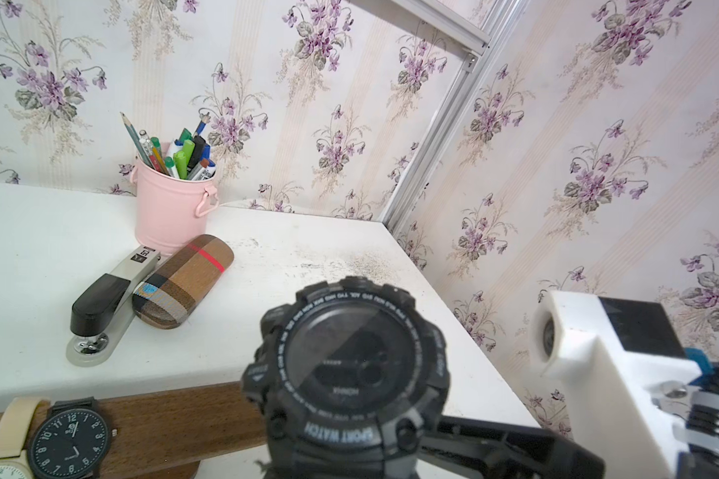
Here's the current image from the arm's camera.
Input: Sideways, where's the black dial at (69,446) compared to the fingertips?
Output: left 16.6 cm
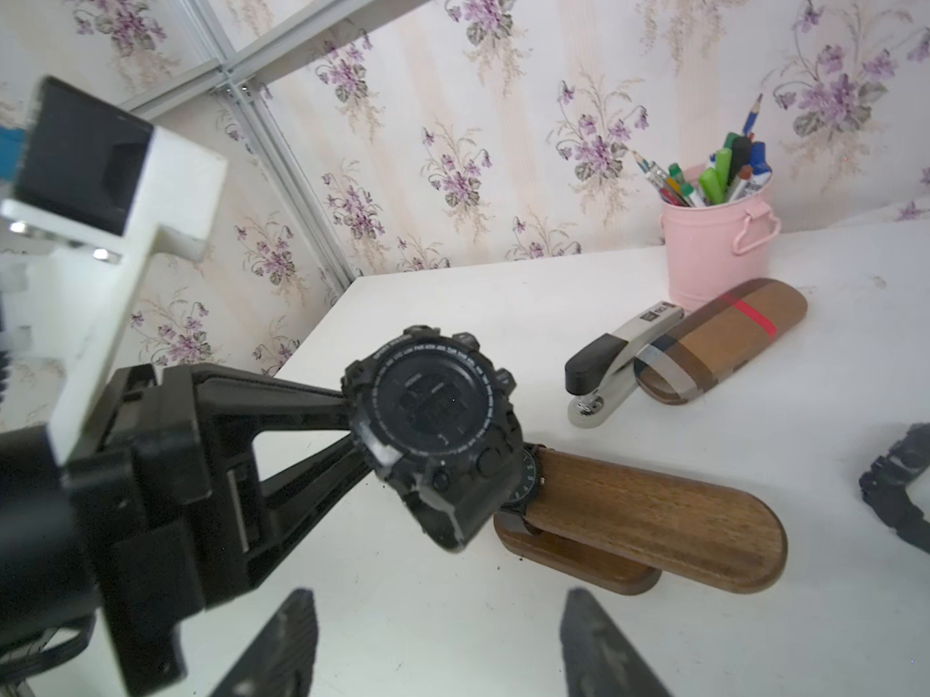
Input: Sideways, where's the chunky black digital watch at (431,412) compared to the fingertips?
Output: left 0.1 cm
